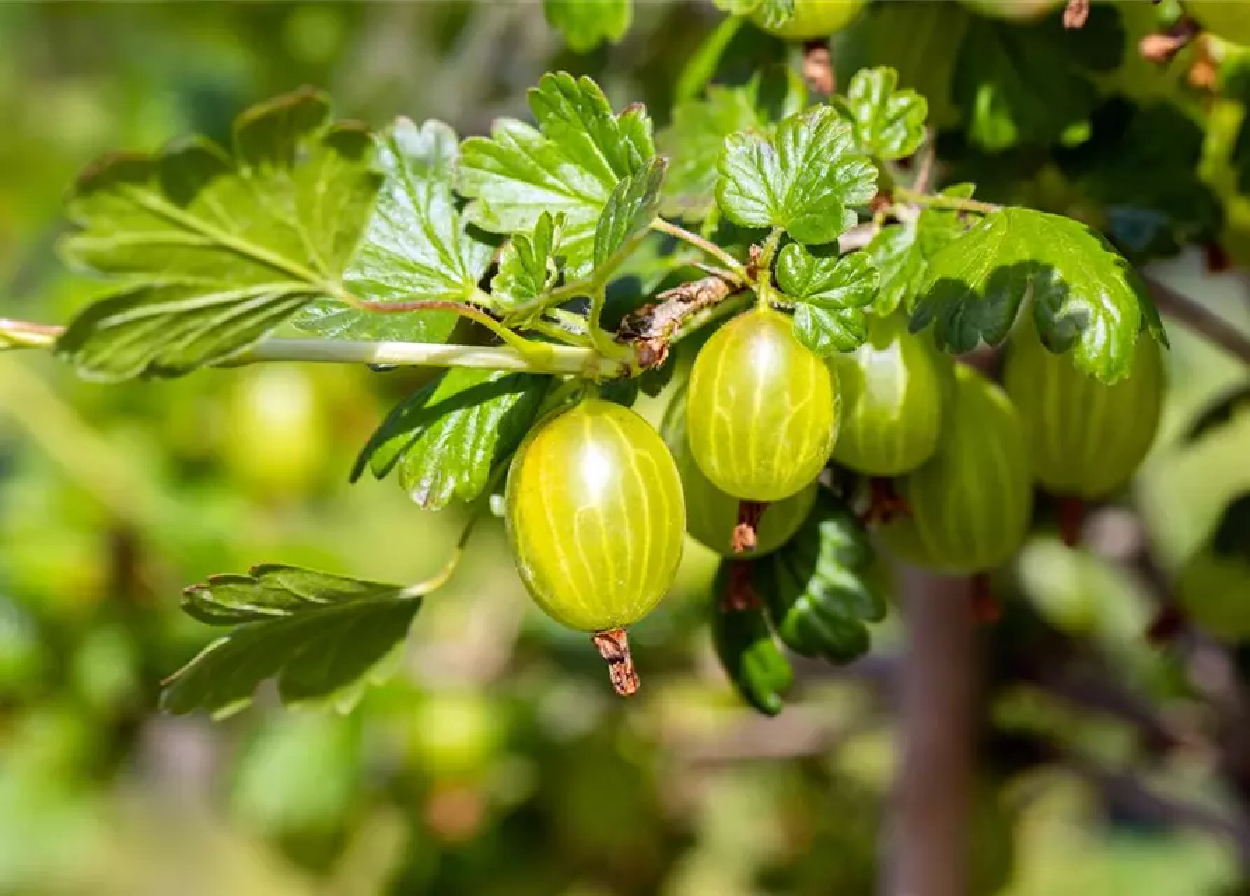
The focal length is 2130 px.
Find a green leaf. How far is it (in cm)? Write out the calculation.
Pixel: (217, 240)
Opposite edges: (58, 346), (368, 136)
Apparent span = sqrt((368 - 58)^2 + (346 - 136)^2) = 374 px
Physical span: about 3.2 cm
Depth = focal length * physical span / apparent span = 2130 * 3.2 / 374 = 18.2 cm
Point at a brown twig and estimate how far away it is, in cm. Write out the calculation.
Pixel: (672, 315)
Opposite edges: (634, 345), (725, 276)
Apparent span = sqrt((725 - 634)^2 + (345 - 276)^2) = 114 px
Physical span: about 1.0 cm
Depth = focal length * physical span / apparent span = 2130 * 1.0 / 114 = 18.7 cm
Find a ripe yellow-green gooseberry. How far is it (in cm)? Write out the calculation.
Pixel: (597, 524)
Opposite edges: (583, 401), (622, 692)
Apparent span = sqrt((622 - 583)^2 + (692 - 401)^2) = 294 px
Physical span: about 2.6 cm
Depth = focal length * physical span / apparent span = 2130 * 2.6 / 294 = 18.8 cm
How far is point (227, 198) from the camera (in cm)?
17.9
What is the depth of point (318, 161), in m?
0.181
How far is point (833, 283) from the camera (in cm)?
19.0
